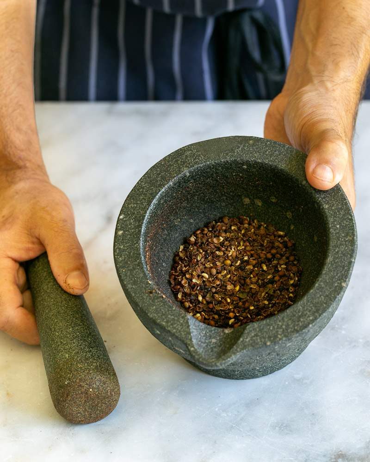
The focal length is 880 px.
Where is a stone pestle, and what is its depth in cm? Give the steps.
Position in the image: (72, 350)
Edges: (37, 257), (97, 419)
Size in the image = sqrt((97 - 37)**2 + (419 - 257)**2) = 173 px
Actual size ~ 12.0 cm
Distance from the camera = focal length * actual size / size in the image = 880 * 12.0 / 173 = 61.0 cm
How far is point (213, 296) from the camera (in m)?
0.625
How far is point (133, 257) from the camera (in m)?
0.591
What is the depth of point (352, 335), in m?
0.673
